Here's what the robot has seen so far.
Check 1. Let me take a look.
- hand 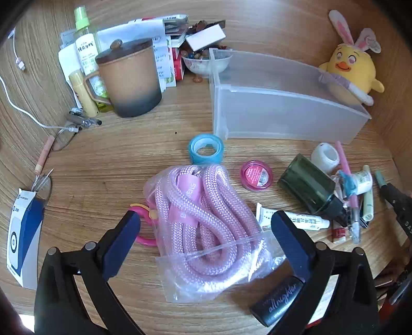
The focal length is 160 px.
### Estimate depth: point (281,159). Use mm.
183 mm

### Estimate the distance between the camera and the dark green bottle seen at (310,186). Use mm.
122 mm

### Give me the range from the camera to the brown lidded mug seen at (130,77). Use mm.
176 mm

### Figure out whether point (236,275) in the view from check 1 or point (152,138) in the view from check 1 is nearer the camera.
point (236,275) in the view from check 1

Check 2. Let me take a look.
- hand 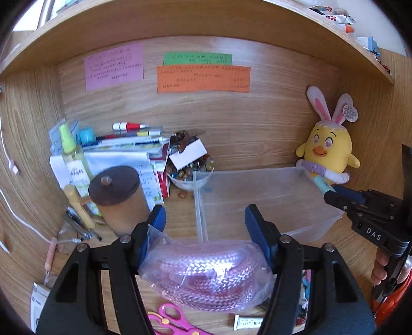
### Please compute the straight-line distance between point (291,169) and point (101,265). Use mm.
371 mm

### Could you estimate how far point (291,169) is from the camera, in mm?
328 mm

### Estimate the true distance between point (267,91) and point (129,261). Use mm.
412 mm

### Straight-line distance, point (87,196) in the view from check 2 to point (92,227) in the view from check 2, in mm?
91 mm

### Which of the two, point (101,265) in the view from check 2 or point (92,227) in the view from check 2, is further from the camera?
point (92,227) in the view from check 2

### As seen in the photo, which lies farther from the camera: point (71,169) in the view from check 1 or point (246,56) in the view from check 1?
point (246,56) in the view from check 1

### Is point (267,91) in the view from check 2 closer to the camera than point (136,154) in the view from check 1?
no

